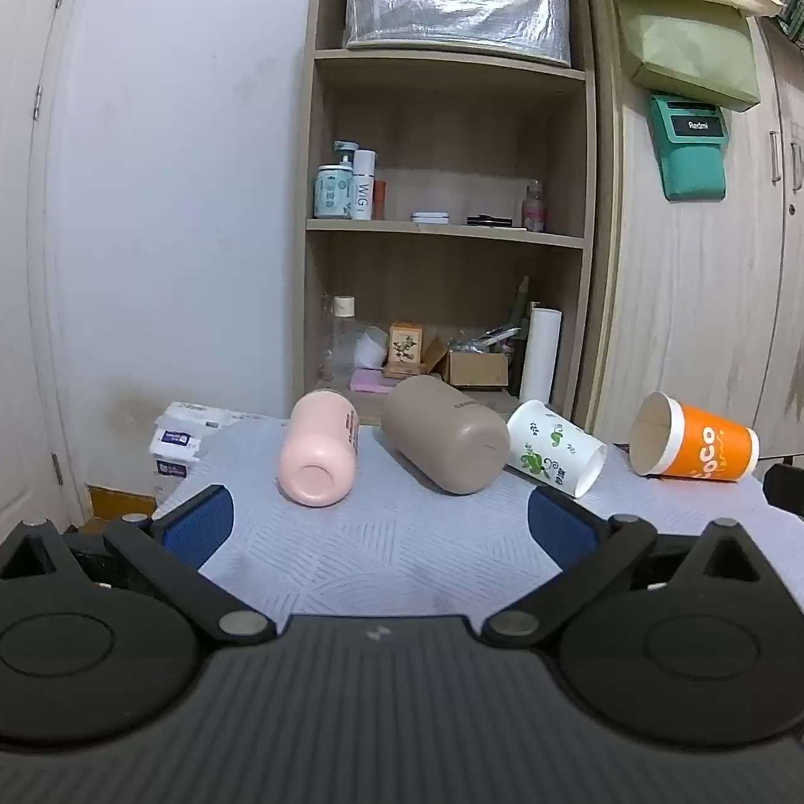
- If you widened the canvas to add room next to the pink bottle at (x=316, y=467) on the side away from the white roll at (x=547, y=322), which edge would you extend, left or right?
(A) right (B) left
- (B)
- Measuring each object's horizontal distance from the right edge of the image, which is farther, the white roll at (x=547, y=322) or the pink bottle at (x=316, y=467)?
(A) the pink bottle (B) the white roll
- (A)
- If y coordinates were measured upward from the bottom edge of the photo, which of the pink bottle at (x=316, y=467) or the white roll at (x=547, y=322) would have the smaller y?
(A) the pink bottle (B) the white roll
- (A)
- Which side of the photo, bottom or top, should a crop start from so that the white roll at (x=547, y=322) disappears before the pink bottle at (x=316, y=467)?
(A) bottom (B) top
- (B)
